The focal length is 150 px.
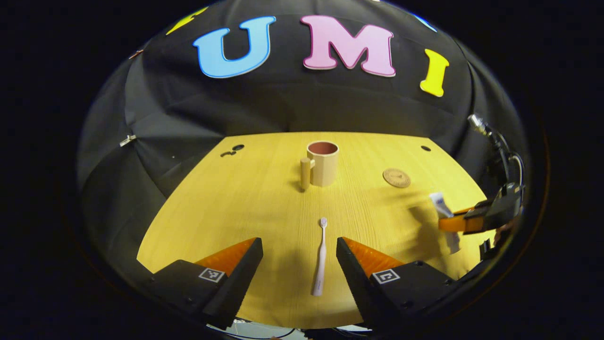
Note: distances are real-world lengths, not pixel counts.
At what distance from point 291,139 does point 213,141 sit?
1.289ft

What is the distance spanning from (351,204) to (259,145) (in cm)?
43.8

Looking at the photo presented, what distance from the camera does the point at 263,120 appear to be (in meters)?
0.59

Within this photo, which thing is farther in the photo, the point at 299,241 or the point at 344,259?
the point at 299,241

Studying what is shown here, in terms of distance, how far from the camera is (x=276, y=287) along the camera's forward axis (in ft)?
0.55

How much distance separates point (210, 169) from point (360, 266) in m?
0.51

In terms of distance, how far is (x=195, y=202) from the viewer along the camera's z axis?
1.043 ft

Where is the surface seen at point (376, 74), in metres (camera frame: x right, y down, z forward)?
(0.282, -0.424, 0.400)

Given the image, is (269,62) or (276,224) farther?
(269,62)

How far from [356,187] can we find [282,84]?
46.5 cm

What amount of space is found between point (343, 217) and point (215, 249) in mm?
261

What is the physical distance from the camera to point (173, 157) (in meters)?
0.53

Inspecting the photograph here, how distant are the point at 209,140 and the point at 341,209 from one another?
678 millimetres

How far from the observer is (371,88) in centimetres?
45.3

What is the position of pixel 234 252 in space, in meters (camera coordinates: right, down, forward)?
(-0.059, 0.079, 0.108)

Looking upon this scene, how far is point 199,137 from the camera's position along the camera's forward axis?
1.914 feet

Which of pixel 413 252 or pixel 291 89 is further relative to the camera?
pixel 291 89

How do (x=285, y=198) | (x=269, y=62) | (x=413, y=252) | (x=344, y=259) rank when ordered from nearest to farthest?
(x=344, y=259), (x=413, y=252), (x=285, y=198), (x=269, y=62)

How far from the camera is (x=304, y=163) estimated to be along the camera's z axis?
0.982 ft

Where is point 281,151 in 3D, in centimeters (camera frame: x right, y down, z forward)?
(-6.8, -9.0, 52.1)

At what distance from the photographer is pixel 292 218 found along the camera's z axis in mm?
285

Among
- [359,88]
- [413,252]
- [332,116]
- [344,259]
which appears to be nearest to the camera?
[344,259]

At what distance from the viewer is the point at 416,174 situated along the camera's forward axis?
0.38 meters
